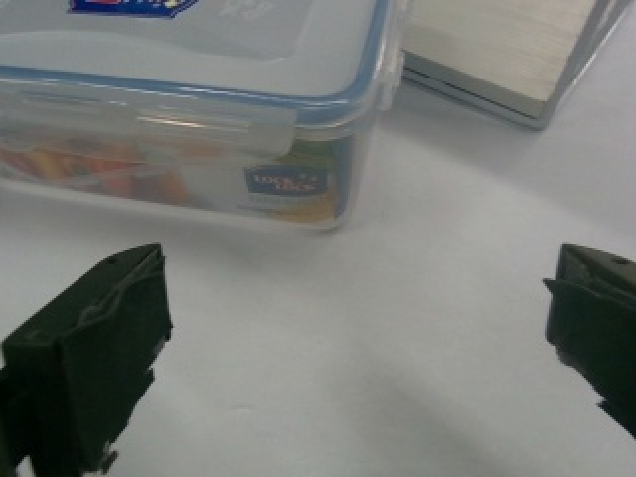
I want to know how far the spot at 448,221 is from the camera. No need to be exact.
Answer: 18 centimeters
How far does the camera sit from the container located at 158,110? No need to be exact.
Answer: 13 centimeters
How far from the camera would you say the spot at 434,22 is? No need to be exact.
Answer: 25 centimeters
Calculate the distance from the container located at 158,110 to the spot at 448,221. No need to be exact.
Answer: 12 centimeters
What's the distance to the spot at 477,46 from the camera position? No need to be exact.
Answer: 23 centimeters
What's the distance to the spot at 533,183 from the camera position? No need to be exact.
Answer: 19 centimeters
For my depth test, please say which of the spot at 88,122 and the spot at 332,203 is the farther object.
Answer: the spot at 332,203
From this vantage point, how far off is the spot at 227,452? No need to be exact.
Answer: 13 centimeters
